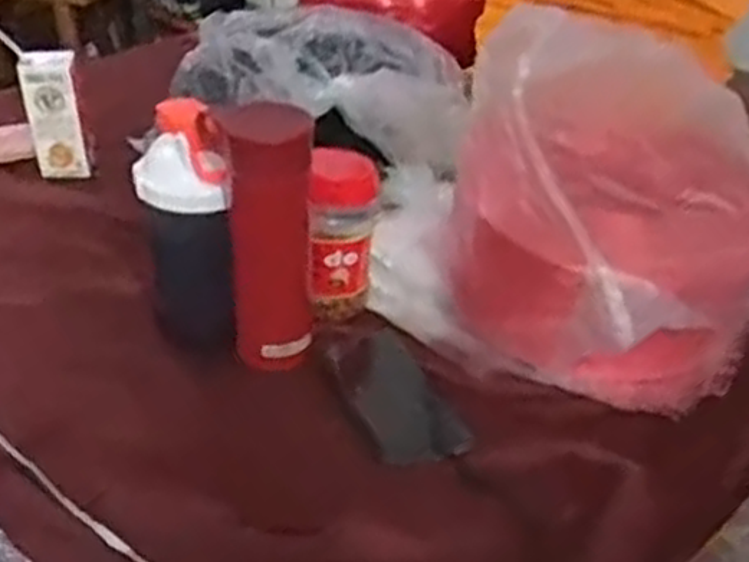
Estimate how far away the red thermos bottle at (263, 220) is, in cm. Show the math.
Edge pixels: (263, 103), (262, 370)
Actual size: about 21.4 cm
Size in the image = sqrt((263 - 262)^2 + (370 - 103)^2) = 267 px
Focal length: about 1000 px
Distance from the camera = focal length * actual size / size in the image = 1000 * 21.4 / 267 = 80.1 cm
